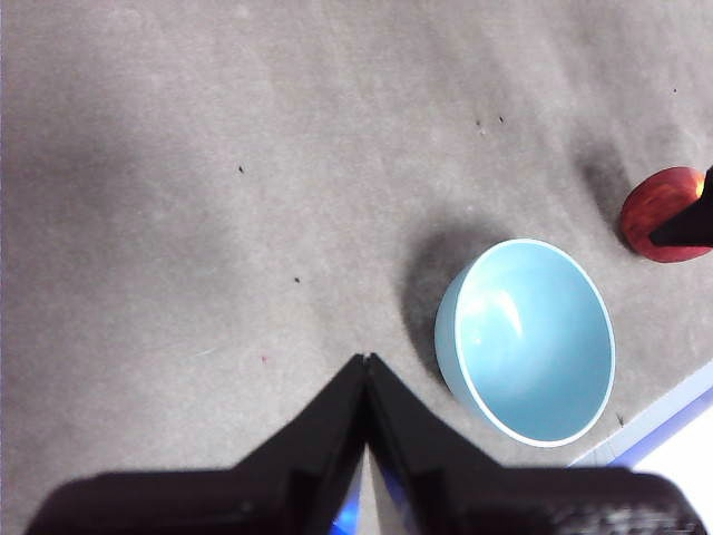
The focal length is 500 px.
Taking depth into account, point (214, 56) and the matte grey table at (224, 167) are 7.1 cm apart.
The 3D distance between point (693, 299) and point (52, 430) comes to 49.0 cm.
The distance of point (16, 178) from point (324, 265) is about 16.3 cm.
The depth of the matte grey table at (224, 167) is 29.4 cm.
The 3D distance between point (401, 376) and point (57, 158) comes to 22.4 cm.
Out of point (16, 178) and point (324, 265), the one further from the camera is point (324, 265).
